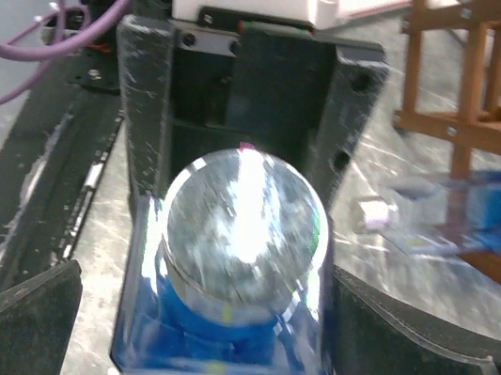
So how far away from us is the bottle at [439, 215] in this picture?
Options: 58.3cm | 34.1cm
34.1cm
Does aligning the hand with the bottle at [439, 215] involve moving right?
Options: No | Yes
Yes
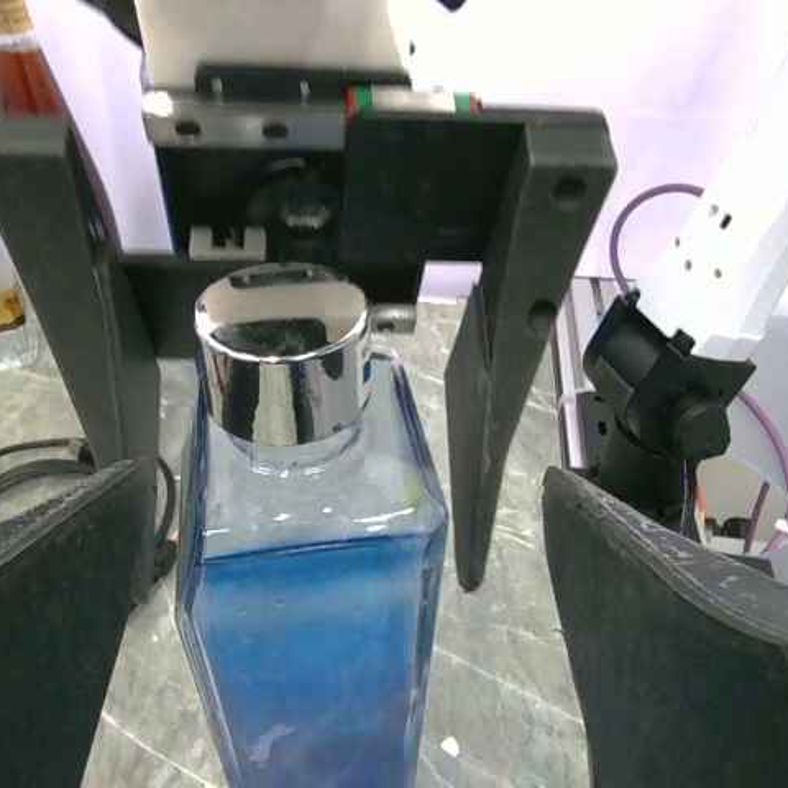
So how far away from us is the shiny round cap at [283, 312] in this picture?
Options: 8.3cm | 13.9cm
13.9cm
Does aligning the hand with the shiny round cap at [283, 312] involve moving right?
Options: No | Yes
No
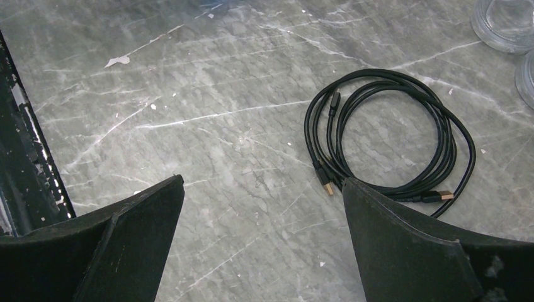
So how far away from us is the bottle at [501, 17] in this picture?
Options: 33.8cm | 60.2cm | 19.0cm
33.8cm
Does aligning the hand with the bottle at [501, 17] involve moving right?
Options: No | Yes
Yes
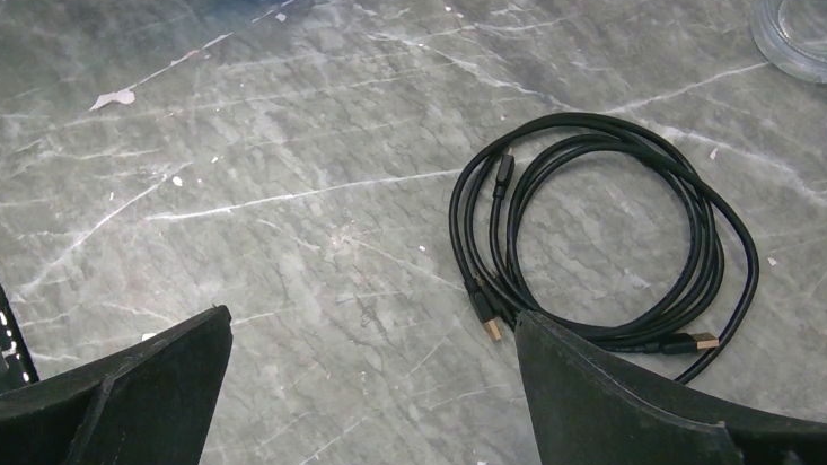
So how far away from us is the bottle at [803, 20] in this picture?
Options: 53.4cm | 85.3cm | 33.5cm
33.5cm
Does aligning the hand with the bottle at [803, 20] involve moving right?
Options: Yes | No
Yes
